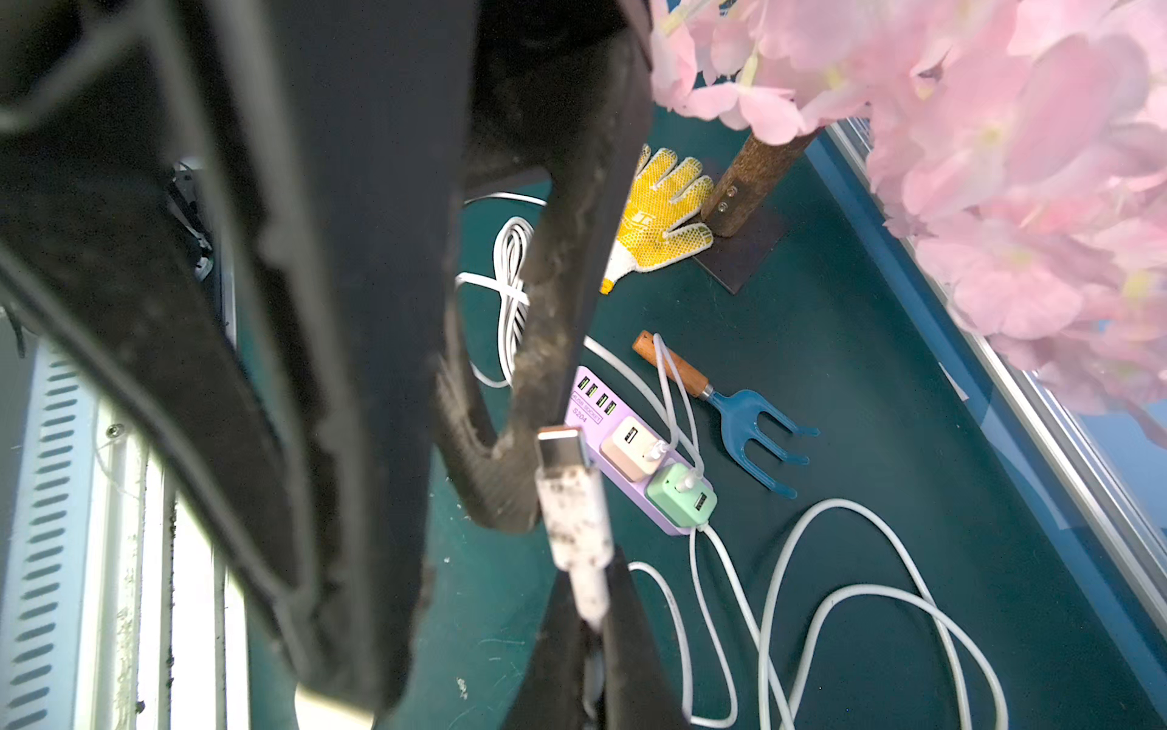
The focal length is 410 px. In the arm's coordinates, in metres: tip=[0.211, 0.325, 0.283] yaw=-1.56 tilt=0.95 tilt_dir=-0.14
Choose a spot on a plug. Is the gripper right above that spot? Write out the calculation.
Plug: pixel (634, 449)
Where the gripper would land: (586, 574)
Offset right in the picture ≈ 0.091 m
Offset up in the picture ≈ 0.086 m
Picture right, in the arm's axes = (cos(yaw), sin(yaw)) = (cos(-1.56), sin(-1.56)) = (0.011, -1.000)
Picture up, in the arm's axes = (-sin(yaw), cos(yaw)) = (1.000, 0.011)
Move = offset right × picture right + offset up × picture up = 0.091 × (0.011, -1.000) + 0.086 × (1.000, 0.011) = (0.087, -0.090) m
Goal = tip + move = (0.211, 0.325) + (0.087, -0.090) = (0.298, 0.235) m
Distance to move = √(0.087² + (-0.090)²) = 0.125 m
Lined up (within 0.02 m)? 0.125 ≥ 0.02, so no
